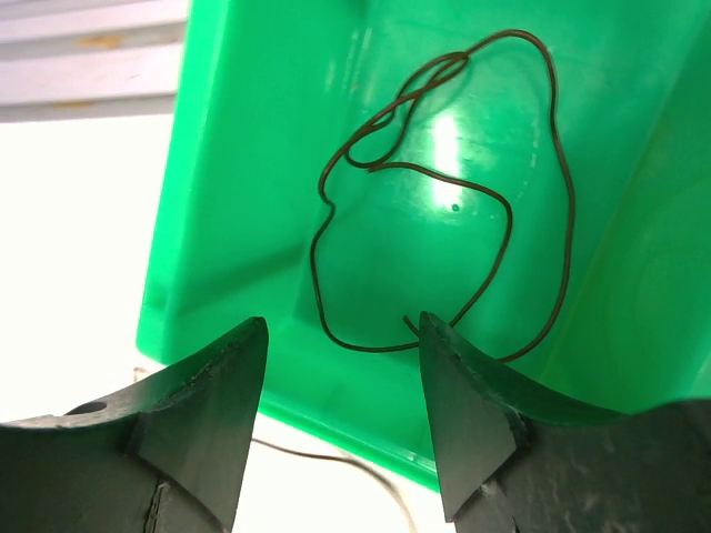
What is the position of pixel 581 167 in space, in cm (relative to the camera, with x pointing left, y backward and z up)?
(-7.7, -15.0, 3.5)

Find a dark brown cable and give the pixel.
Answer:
[569,212]

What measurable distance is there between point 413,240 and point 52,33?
0.687ft

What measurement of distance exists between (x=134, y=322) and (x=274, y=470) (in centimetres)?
9.8

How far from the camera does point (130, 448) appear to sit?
61 millimetres

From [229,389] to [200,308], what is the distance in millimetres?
44

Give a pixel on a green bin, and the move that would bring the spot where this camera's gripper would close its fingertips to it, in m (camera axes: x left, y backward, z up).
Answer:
(223, 222), offset (0.037, 0.012, 0.034)

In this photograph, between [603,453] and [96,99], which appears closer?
[603,453]

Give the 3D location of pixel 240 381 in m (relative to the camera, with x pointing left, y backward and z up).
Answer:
(0.031, -0.116, -0.030)

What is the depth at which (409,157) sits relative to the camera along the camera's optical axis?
0.17 meters

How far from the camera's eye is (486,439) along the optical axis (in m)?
0.07

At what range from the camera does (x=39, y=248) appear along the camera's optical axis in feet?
0.73

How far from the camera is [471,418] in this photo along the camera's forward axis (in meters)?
0.08

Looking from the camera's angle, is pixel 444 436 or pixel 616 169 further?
pixel 616 169

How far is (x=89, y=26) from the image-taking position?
0.688 ft

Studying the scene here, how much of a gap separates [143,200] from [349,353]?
0.379 feet

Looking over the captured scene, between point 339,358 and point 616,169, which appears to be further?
point 339,358

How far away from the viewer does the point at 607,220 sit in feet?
0.49

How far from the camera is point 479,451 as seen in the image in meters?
0.08
